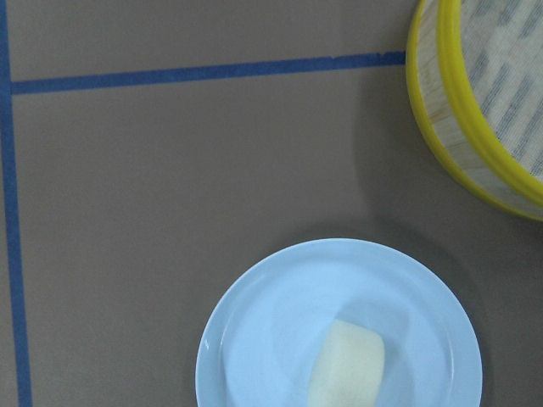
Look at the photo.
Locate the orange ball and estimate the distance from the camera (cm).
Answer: I can't find the orange ball in this picture.
